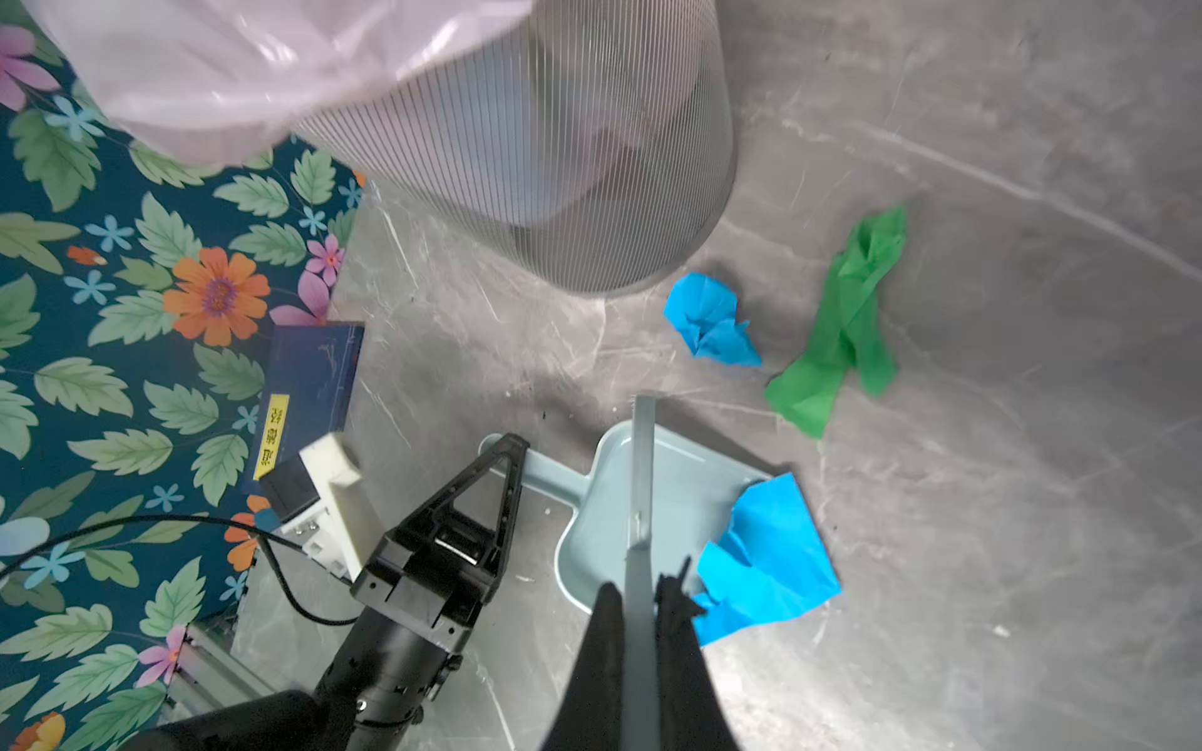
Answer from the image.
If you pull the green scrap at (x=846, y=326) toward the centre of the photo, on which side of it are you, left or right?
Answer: left
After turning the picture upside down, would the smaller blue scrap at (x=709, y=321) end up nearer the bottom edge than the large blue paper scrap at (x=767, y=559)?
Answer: yes
